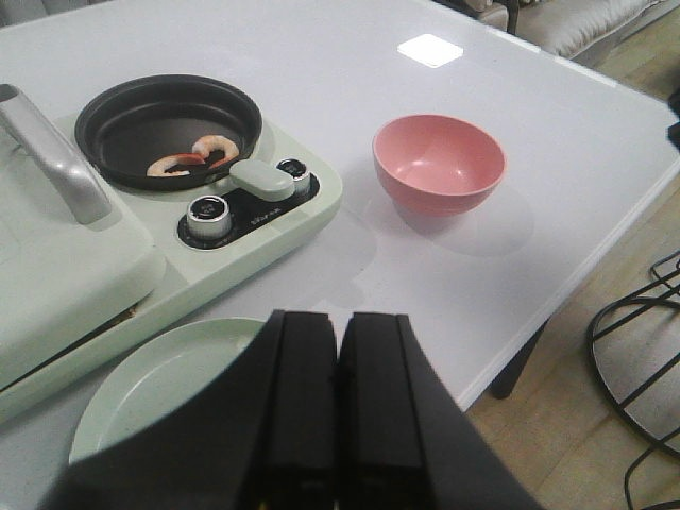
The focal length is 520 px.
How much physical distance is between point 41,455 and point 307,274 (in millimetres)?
238

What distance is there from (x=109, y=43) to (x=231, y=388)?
77.7 centimetres

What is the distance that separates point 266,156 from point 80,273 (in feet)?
0.703

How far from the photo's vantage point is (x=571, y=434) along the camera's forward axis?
4.099 ft

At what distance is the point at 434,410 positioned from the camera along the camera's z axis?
0.266ft

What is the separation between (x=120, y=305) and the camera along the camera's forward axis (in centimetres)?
34.5

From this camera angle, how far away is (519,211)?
564mm

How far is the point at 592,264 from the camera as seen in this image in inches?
20.46

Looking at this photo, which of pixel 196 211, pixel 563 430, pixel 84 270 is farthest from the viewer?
pixel 563 430

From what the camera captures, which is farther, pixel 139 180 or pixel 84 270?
pixel 139 180

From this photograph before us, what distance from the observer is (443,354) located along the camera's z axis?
43.0 centimetres

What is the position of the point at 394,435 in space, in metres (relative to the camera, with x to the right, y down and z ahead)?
(0.008, 0.029, 0.075)

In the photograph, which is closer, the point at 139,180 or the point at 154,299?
the point at 154,299

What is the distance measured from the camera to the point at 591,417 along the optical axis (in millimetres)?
1284

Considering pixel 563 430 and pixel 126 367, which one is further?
pixel 563 430

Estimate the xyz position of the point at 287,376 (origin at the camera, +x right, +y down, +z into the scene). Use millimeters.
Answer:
(-9, 25, 90)

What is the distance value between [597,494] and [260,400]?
1341 millimetres

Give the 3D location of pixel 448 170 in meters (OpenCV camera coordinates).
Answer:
(0.119, -0.067, 0.574)

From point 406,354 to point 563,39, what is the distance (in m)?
1.961

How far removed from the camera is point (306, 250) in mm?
497

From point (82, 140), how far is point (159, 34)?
0.375 metres

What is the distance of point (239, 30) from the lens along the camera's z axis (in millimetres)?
800

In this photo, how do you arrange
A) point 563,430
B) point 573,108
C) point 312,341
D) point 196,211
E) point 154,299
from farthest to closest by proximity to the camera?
point 563,430
point 573,108
point 196,211
point 154,299
point 312,341
